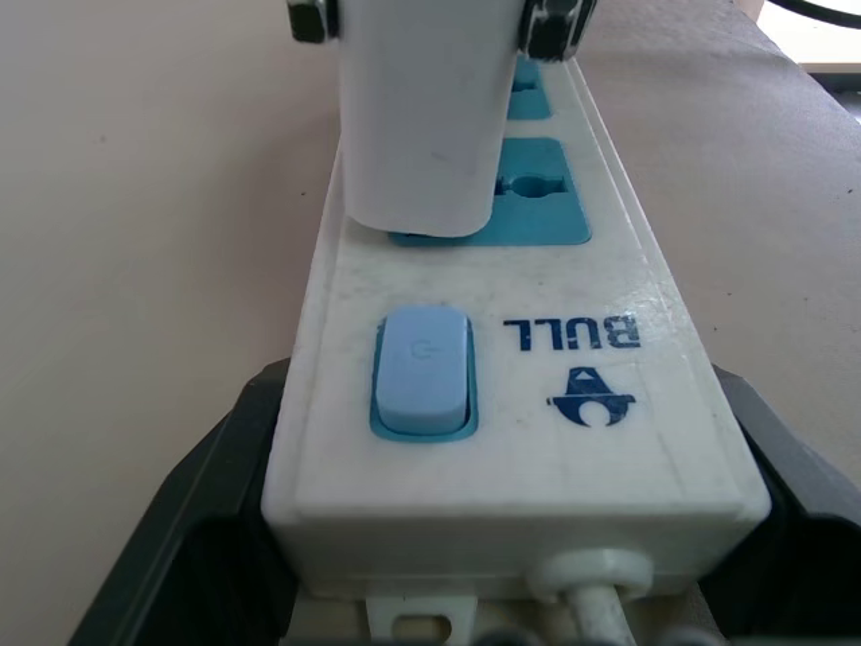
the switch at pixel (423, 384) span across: 11 millimeters.
